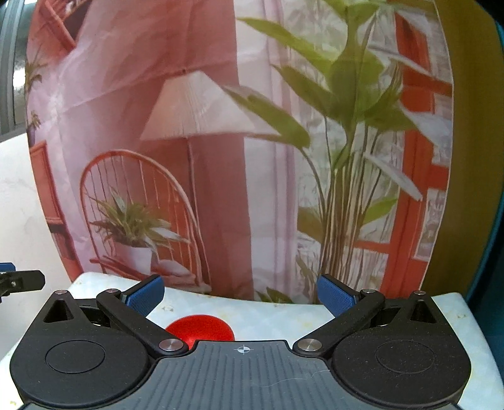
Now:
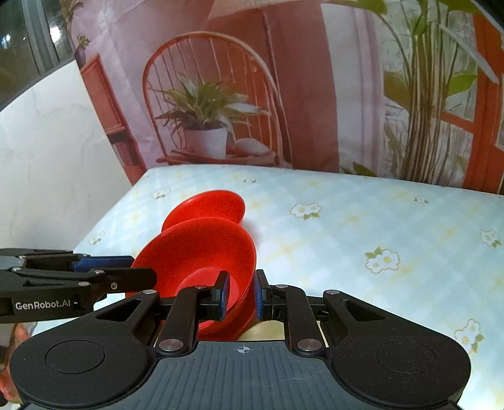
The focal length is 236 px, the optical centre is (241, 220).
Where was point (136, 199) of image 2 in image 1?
hidden
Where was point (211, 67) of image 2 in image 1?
[139, 189]
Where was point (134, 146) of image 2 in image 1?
[70, 242]
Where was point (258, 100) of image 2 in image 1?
[179, 228]
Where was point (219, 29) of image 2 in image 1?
[149, 153]
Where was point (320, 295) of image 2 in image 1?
out of view
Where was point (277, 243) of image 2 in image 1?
hidden
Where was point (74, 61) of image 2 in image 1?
[26, 135]
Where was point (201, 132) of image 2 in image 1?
[129, 247]
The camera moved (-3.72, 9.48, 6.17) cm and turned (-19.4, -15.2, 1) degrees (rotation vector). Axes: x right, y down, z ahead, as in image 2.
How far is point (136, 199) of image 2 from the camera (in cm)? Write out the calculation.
Match in image 1: hidden, so can't triangulate
Depth: about 50.1 cm
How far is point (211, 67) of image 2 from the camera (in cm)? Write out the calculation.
Match in image 1: (139, 189)
Lens distortion: too large to triangulate
Depth: about 43.5 cm
